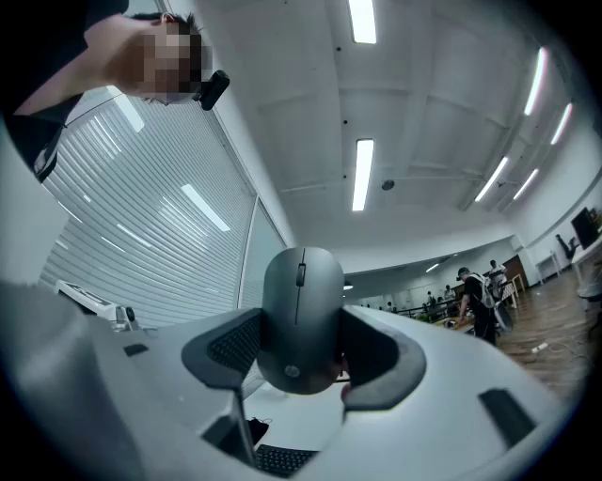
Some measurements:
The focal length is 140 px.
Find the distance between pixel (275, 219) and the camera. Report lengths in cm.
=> 189.0 centimetres
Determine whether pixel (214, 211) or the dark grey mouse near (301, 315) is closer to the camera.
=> The dark grey mouse near (301, 315)
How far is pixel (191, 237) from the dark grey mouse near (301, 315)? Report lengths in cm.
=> 72.3 centimetres
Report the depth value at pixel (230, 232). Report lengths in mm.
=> 900 millimetres
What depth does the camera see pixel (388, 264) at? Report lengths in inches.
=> 110.0 inches
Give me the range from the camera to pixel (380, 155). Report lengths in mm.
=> 2258 millimetres
